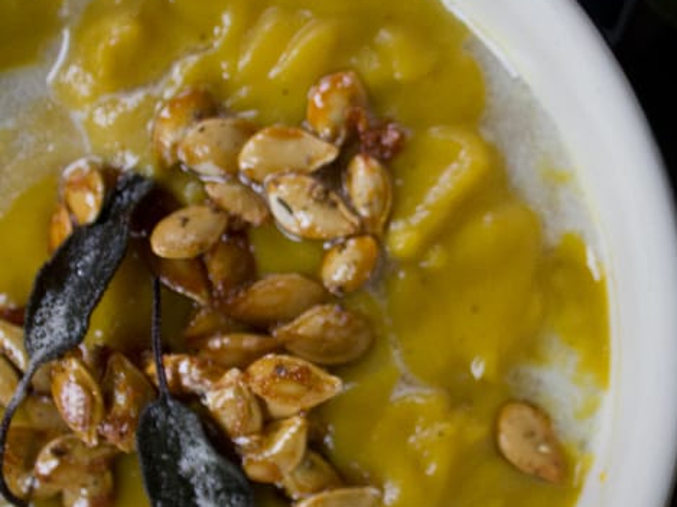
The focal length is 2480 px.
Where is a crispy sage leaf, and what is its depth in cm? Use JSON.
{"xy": [201, 499], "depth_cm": 29.6}
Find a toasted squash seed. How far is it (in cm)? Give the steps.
Pixel: (283, 152)
Opposite edges: (237, 158), (335, 146)
Span in pixels = sqrt((335 - 237)^2 + (158 - 146)^2) = 99 px
Real span ≈ 1.2 cm
Depth = focal length * real span / span in pixels = 2480 * 1.2 / 99 = 30.1 cm
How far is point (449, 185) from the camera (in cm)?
29.7
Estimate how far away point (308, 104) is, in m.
0.30
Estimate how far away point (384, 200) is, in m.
0.30
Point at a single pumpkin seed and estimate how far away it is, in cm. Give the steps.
Pixel: (123, 402)
Opposite edges: (121, 452), (123, 354)
Span in pixels = sqrt((123 - 121)^2 + (452 - 354)^2) = 98 px
Real span ≈ 1.2 cm
Depth = focal length * real span / span in pixels = 2480 * 1.2 / 98 = 30.4 cm
